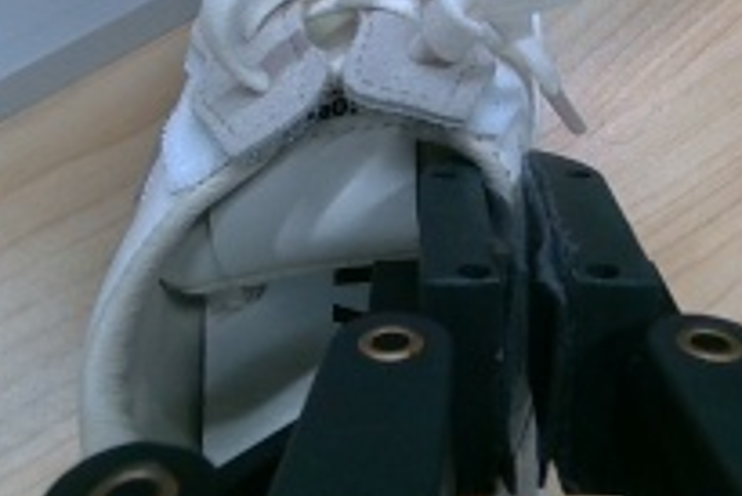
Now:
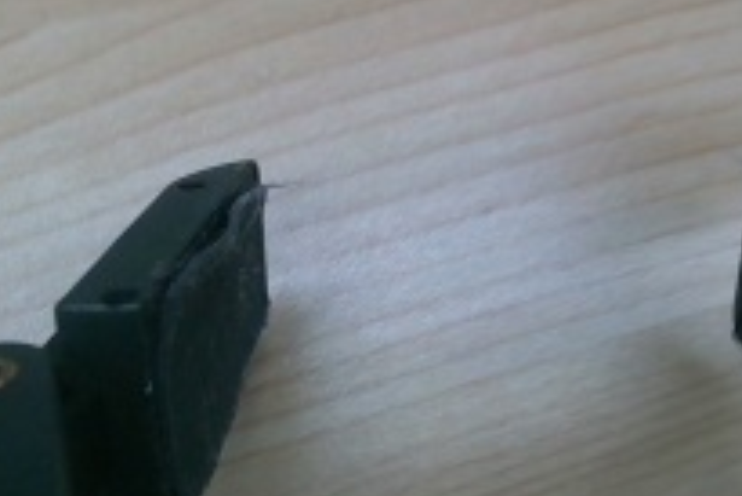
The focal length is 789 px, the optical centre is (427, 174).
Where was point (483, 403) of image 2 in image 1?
out of view
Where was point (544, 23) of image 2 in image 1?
out of view
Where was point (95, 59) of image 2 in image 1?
out of view
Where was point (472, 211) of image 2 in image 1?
out of view
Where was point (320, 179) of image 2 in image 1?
out of view
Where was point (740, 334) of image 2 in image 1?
out of view
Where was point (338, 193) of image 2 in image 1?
out of view
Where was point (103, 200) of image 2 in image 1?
out of view
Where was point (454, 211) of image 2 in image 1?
out of view
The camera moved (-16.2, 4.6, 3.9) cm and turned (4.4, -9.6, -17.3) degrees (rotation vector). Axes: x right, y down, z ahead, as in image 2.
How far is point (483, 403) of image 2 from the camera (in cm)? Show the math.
Match in image 1: out of view, so can't triangulate
Estimated depth ≈ 10.6 cm
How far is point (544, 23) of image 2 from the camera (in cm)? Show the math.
Match in image 1: out of view, so can't triangulate
Estimated depth ≈ 14.0 cm
